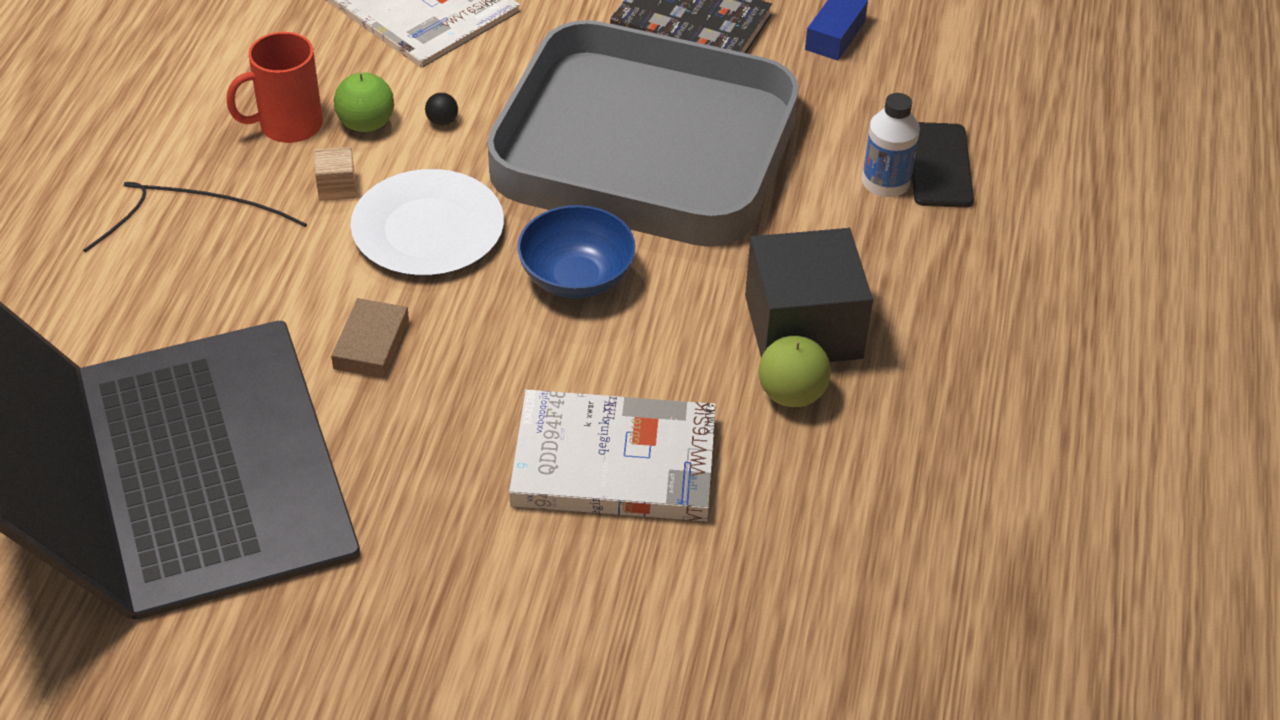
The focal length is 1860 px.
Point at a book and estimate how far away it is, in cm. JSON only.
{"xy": [698, 20], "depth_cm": 234.1}
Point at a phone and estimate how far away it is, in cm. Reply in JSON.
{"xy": [942, 166], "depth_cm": 218.3}
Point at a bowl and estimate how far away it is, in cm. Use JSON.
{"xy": [576, 250], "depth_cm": 208.1}
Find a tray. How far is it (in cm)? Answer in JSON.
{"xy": [645, 131], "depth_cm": 222.1}
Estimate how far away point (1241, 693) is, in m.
1.72
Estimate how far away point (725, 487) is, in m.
1.87
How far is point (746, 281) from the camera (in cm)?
202.8
